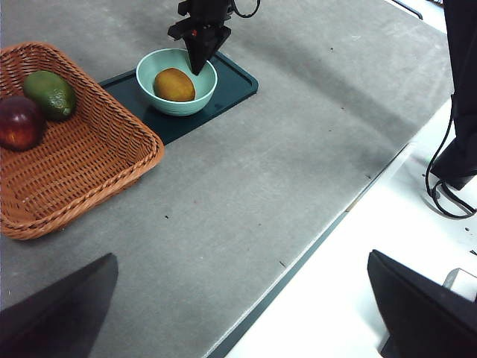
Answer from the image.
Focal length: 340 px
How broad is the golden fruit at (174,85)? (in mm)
61 mm
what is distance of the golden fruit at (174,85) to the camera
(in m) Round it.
Maybe 0.51 m.
